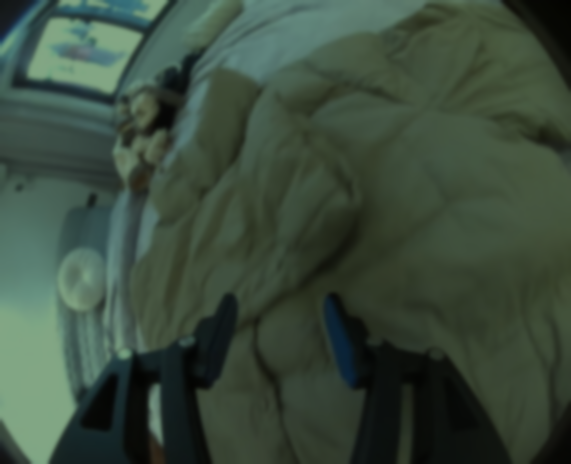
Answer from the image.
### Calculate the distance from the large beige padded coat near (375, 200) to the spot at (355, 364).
93 mm

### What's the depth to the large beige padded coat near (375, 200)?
122 mm

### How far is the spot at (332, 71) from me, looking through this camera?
148 mm

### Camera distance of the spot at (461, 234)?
83 mm

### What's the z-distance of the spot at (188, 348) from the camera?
71 mm

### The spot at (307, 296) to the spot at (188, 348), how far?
92 mm

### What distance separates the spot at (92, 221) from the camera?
1209 mm

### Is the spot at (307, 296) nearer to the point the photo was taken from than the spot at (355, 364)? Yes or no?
no

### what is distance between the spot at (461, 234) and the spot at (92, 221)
1877 mm

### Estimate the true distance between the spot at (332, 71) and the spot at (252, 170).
118 mm

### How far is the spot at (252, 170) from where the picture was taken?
159 mm

